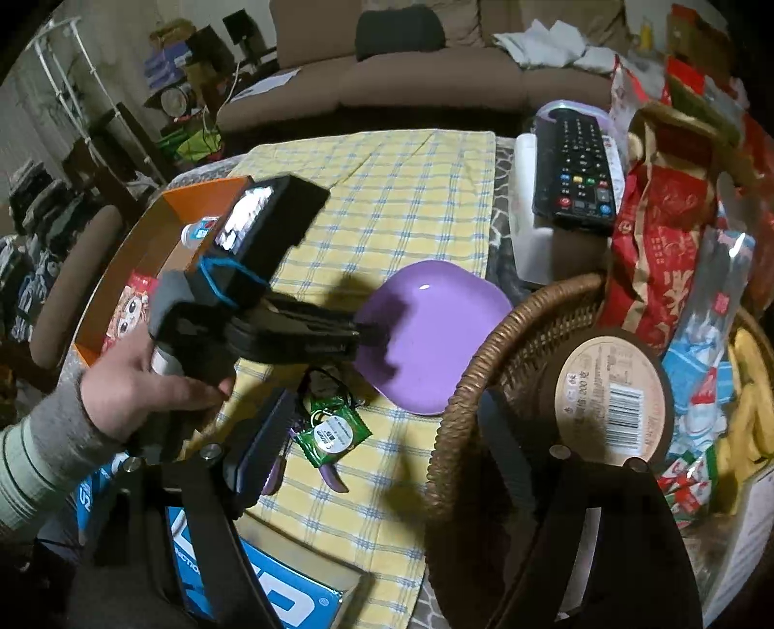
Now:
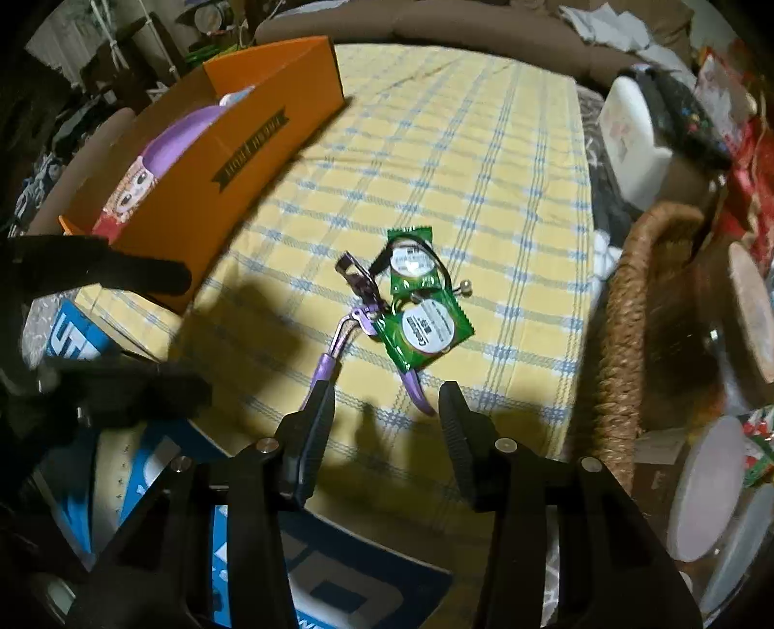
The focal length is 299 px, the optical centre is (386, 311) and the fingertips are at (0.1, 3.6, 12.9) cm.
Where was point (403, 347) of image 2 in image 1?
[317, 450]
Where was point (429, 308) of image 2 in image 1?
[332, 422]
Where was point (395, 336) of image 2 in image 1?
[310, 444]
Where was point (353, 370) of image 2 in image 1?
[294, 463]
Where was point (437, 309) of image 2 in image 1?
[338, 422]
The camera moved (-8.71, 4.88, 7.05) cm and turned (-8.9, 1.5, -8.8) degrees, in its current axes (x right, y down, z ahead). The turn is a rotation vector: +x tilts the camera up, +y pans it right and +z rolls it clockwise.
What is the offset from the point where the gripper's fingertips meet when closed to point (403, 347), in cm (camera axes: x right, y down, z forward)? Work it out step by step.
Match in image 1: (317, 450)
Lens distortion: too large to triangulate
Depth ≈ 16.4 cm
Right of the camera = (x − centre x) × depth ÷ focal length = (403 − 386) × 16.4 ÷ 299 = 0.9 cm
Down from the camera = (y − centre y) × depth ÷ focal length = (347 − 311) × 16.4 ÷ 299 = 2.0 cm
Offset = (right, down, depth) − fingertips = (0.9, 2.0, 16.4) − (0.1, 3.6, 12.9) = (0.8, -1.6, 3.5) cm
Between the fingers? no
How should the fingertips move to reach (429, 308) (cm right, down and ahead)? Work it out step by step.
Match in image 1: (332, 422)
Lens distortion: small
Corrected for the turn = (332, 422) rotated by (8.9, -1.5, 8.8) degrees = (314, 363)
Shift in x = 314 − 429 = -115 px
Pixels from centre = 314 − 386 = -72 px
Depth = (focal length × move right − pixels from centre × move ahead) ÷ shift = (299 × (-8.71) − (-72) × 7.05) ÷ (-115) = (-2604.29 − (-507.6)) ÷ (-115) = -2096.69 ÷ (-115) = 18.2 cm
Right of the camera = (x − centre x) × depth ÷ focal length = (429 − 386) × 18.2 ÷ 299 = 2.6 cm
Down from the camera = (y − centre y) × depth ÷ focal length = (308 − 311) × 18.2 ÷ 299 = -0.2 cm
Offset = (right, down, depth) − fingertips = (2.6, -0.2, 18.2) − (0.1, 3.6, 12.9) = (2.5, -3.8, 5.3) cm
Between the fingers? no
